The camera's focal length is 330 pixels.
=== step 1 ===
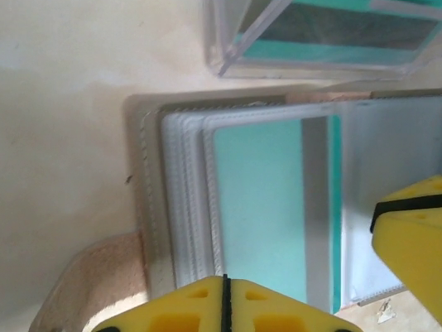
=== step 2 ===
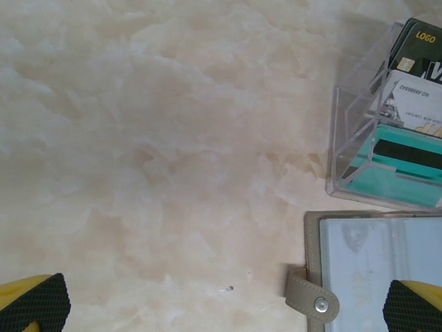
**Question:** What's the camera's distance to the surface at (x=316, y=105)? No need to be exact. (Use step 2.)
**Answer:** 27 centimetres

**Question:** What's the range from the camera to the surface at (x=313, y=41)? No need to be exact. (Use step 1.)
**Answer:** 11 centimetres

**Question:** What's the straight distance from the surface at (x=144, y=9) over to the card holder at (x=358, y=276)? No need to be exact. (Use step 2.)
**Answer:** 26 centimetres

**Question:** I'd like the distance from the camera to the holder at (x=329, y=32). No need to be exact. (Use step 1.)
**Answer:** 11 centimetres

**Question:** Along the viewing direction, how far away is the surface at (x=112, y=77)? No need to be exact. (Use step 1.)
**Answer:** 10 centimetres

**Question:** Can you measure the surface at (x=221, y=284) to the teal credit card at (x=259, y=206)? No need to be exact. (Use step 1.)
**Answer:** 4 centimetres

